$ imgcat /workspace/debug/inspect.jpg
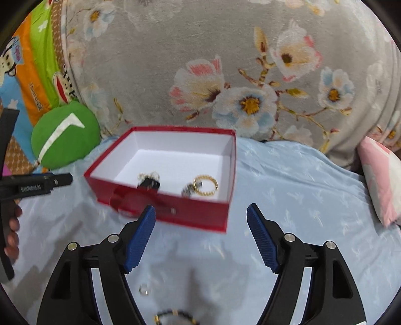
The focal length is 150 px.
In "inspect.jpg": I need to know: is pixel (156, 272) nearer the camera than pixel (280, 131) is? yes
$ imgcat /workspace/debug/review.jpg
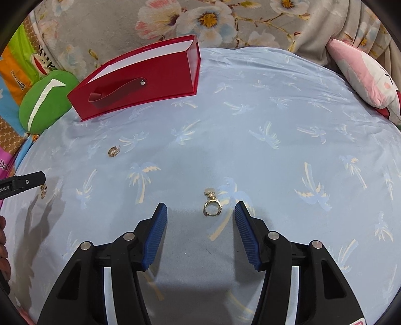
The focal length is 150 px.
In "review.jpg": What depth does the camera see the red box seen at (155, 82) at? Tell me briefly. Its depth is about 0.257 m.
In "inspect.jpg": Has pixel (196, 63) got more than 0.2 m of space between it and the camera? yes
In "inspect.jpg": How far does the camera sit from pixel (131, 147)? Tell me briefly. Roughly 0.466 m.
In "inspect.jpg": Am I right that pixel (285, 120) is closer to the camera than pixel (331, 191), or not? no
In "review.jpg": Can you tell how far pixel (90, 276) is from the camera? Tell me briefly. 0.043 m, roughly.
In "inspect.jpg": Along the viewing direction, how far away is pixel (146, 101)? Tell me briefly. Roughly 0.482 m from the viewpoint.
